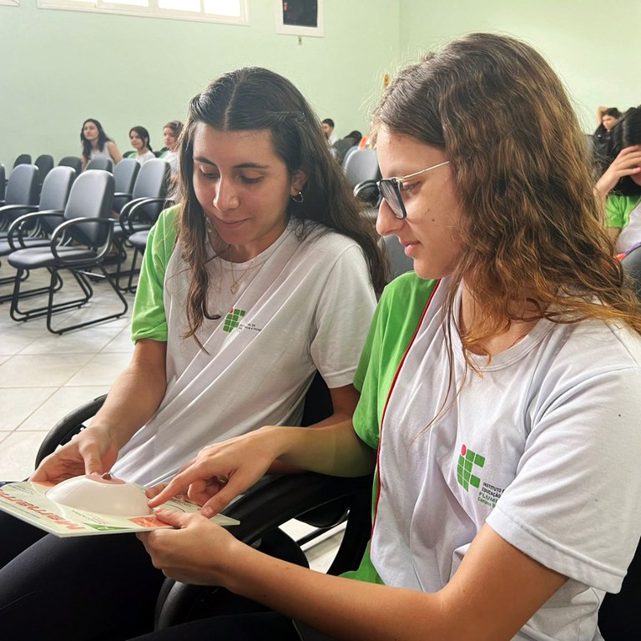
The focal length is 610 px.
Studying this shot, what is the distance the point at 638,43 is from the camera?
760 cm

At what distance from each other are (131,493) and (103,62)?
30.3 ft

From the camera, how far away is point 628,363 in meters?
0.62

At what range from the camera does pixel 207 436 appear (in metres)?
1.21

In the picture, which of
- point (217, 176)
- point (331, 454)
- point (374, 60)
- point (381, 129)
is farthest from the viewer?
point (374, 60)

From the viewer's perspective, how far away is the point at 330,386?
3.77ft

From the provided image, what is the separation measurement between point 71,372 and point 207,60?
295 inches

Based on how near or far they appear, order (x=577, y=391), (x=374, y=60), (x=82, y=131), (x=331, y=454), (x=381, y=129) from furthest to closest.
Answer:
(x=374, y=60) → (x=82, y=131) → (x=331, y=454) → (x=381, y=129) → (x=577, y=391)

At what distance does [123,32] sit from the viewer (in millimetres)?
8758

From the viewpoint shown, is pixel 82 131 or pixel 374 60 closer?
pixel 82 131

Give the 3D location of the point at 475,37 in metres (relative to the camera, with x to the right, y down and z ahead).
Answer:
(0.19, -0.35, 0.75)

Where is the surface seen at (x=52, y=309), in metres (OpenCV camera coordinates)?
(-2.00, -0.08, 4.55)

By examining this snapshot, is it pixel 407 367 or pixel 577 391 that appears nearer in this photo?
pixel 577 391

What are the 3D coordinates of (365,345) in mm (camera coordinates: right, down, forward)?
(79, 44, 1048)

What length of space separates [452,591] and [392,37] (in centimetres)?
1217

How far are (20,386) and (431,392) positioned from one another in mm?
2965

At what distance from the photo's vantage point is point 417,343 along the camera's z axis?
890mm

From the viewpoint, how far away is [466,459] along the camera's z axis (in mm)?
754

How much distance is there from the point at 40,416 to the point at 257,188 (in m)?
2.17

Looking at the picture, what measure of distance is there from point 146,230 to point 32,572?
4.22 metres

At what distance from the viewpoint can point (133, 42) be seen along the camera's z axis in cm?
888

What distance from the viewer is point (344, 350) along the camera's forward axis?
113 cm
